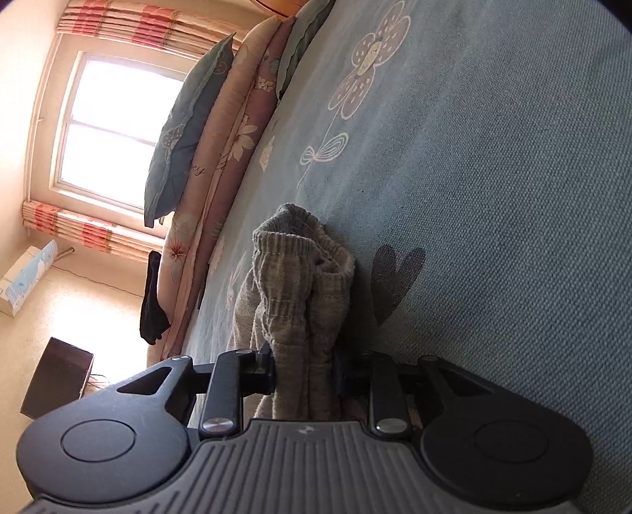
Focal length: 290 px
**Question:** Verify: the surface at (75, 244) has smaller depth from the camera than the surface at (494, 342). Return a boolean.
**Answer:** false

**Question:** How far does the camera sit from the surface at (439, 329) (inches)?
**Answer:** 4 inches.

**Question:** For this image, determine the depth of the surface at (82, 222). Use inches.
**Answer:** I'd say 86 inches.

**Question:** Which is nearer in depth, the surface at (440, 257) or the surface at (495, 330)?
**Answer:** The surface at (495, 330) is the nearer one.

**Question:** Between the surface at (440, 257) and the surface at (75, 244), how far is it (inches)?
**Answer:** roughly 135 inches

